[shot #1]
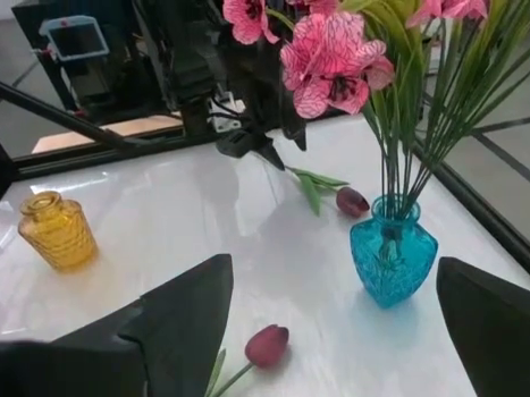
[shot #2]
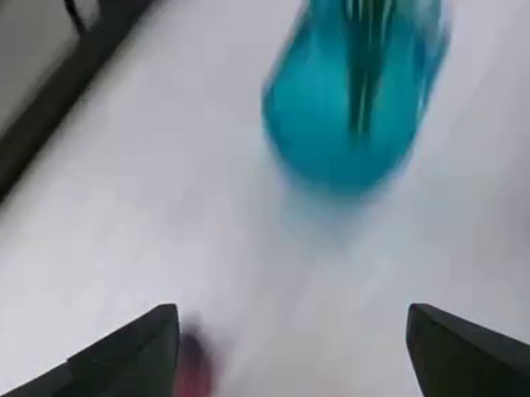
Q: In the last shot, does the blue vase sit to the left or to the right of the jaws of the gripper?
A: Right
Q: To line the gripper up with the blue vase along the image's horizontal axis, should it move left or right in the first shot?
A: Right
